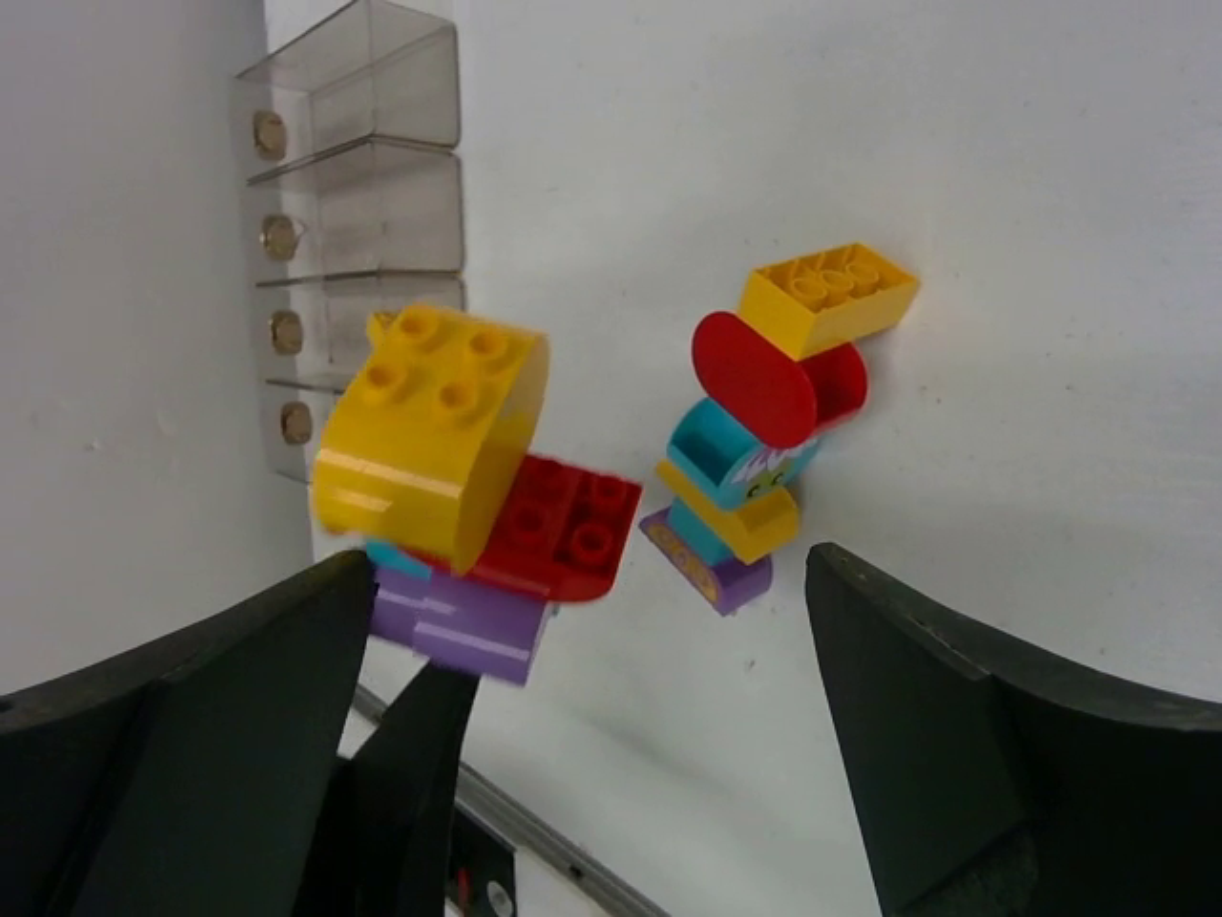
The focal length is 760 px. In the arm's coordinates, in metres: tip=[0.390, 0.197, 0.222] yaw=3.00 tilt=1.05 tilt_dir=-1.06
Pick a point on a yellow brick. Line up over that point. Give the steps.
Yellow brick: at (426, 438)
Going straight down, the gripper lands at: (979, 469)
Gap right in the image: about -0.027 m
Gap up in the image: about 0.024 m
Image right, in the arm's axes = (cos(yaw), sin(yaw)) = (cos(3.00), sin(3.00)) = (-0.990, 0.141)
Image up, in the arm's axes = (-sin(yaw), cos(yaw)) = (-0.141, -0.990)
Move = gap right * image right + gap up * image up = -0.027 * (-0.990, 0.141) + 0.024 * (-0.141, -0.990) = (0.023, -0.028) m
Target = tip + move = (0.390, 0.197) + (0.023, -0.028) = (0.413, 0.169) m
Length of the move = sqrt(0.023^2 + (-0.028)^2) = 0.036 m
Already lined up (within 0.02 m)? 0.036 >= 0.02, so no
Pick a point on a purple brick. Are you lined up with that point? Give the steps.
Purple brick: at (728, 583)
Going straight down, the gripper lands at: (979, 469)
Gap right in the image: about -0.098 m
Gap up in the image: about -0.056 m
Image right, in the arm's axes = (cos(yaw), sin(yaw)) = (cos(3.00), sin(3.00)) = (-0.990, 0.141)
Image up, in the arm's axes = (-sin(yaw), cos(yaw)) = (-0.141, -0.990)
Move = gap right * image right + gap up * image up = -0.098 * (-0.990, 0.141) + (-0.056) * (-0.141, -0.990) = (0.105, 0.042) m
Target = tip + move = (0.390, 0.197) + (0.105, 0.042) = (0.495, 0.239) m
Length of the move = sqrt(0.105^2 + 0.042^2) = 0.113 m
Lined up (within 0.02 m)? 0.113 >= 0.02, so no
